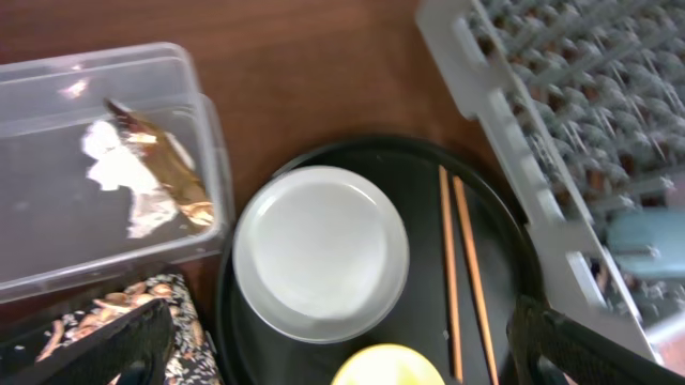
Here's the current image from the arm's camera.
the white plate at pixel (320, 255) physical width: 18.8 centimeters
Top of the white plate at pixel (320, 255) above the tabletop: 1.9 centimeters
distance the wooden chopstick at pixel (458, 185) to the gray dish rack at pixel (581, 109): 20.5 centimeters
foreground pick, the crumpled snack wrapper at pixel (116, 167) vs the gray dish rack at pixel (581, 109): the crumpled snack wrapper
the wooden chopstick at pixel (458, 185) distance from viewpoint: 42.3 centimeters
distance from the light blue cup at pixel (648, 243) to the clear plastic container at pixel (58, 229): 63.0 centimeters
